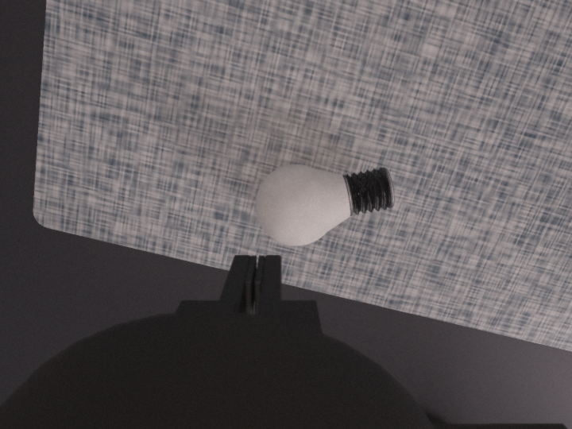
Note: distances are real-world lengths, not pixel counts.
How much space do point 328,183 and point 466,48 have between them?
0.391ft

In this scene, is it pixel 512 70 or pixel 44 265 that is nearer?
pixel 512 70

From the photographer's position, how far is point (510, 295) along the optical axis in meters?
0.26

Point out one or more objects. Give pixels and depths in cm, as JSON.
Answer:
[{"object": "bulb", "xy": [317, 201], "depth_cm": 19.0}]

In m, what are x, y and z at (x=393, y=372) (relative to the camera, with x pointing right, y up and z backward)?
(0.085, -0.125, -0.276)

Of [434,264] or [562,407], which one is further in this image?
[562,407]

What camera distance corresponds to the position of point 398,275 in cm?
25.2

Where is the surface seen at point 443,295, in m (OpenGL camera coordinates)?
(0.116, -0.059, -0.256)

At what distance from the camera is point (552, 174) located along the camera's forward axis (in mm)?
232

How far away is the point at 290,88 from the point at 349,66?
0.04 meters

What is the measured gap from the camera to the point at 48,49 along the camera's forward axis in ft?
0.69

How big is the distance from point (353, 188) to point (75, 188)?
0.596 ft

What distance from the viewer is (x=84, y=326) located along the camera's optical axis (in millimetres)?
263

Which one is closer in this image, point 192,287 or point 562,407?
point 192,287

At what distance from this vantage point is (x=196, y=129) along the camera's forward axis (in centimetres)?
22.3

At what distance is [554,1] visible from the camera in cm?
20.4

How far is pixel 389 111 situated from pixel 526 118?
8.7 centimetres

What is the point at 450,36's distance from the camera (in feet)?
0.68
